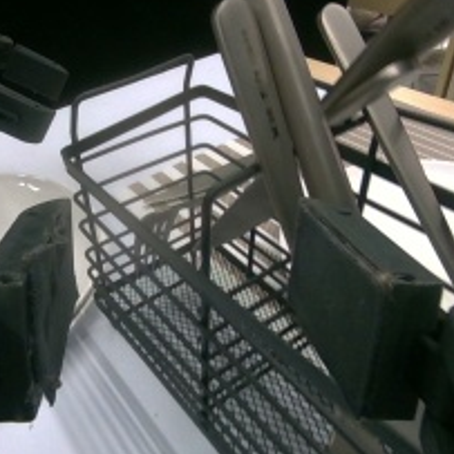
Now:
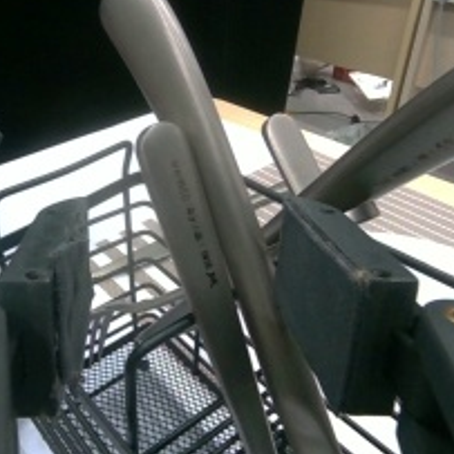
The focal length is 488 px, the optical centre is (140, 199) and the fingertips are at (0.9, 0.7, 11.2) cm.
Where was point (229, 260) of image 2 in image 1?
[289, 114]
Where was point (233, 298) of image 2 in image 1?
[293, 155]
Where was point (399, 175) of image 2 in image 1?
[440, 29]
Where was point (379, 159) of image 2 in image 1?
[421, 14]
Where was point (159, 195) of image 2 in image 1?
[232, 60]
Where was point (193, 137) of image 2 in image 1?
[259, 13]
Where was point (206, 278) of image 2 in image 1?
[270, 131]
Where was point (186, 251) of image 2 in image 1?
[253, 107]
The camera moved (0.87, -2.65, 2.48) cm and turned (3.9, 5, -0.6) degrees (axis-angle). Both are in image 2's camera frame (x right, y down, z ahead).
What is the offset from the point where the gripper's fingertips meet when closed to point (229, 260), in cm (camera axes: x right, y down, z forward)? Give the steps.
In image 1: (289, 114)
Lens distortion: small
Corrected for the turn = (289, 114) rotated by (-3.9, -5, 0.6) degrees = (243, 151)
Shift in y = 151 - 260 = -109 px
Pixels from centre = 151 - 199 = -48 px
Depth = (focal length · move down - pixels from centre · move ahead) / shift = (488 · (-2.65) - (-48) · 2.48) / (-109) = (-1293.2 - (-119.04)) / (-109) = -1174.16 / (-109) = 10.8 cm
Right of the camera = (x - centre x) · depth / focal length = (229 - 140) · 10.8 / 488 = 2.0 cm
Down from the camera = (y - centre y) · depth / focal length = (260 - 199) · 10.8 / 488 = 1.4 cm
From the fingertips = (right, down, depth) - fingertips = (2.0, 1.4, 10.8) - (0.9, 0.7, 11.2) = (1.1, 0.7, -0.4) cm
Would the fingertips close on that exact spot? yes
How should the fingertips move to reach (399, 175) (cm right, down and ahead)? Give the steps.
In image 1: (440, 29)
Lens distortion: small
Corrected for the turn = (440, 29) rotated by (-3.9, -5, 0.6) degrees = (380, 75)
Shift in y = 75 - 175 = -100 px
Pixels from centre = 75 - 199 = -124 px
Depth = (focal length · move down - pixels from centre · move ahead) / shift = (488 · (-2.65) - (-124) · 2.48) / (-100) = (-1293.2 - (-307.52)) / (-100) = -985.68 / (-100) = 9.9 cm
Right of the camera = (x - centre x) · depth / focal length = (399 - 140) · 9.9 / 488 = 5.3 cm
Down from the camera = (y - centre y) · depth / focal length = (175 - 199) · 9.9 / 488 = -0.5 cm
From the fingertips = (right, down, depth) - fingertips = (5.3, -0.5, 9.9) - (0.9, 0.7, 11.2) = (4.4, -1.2, -1.3) cm
Would the fingertips close on that exact spot? maybe
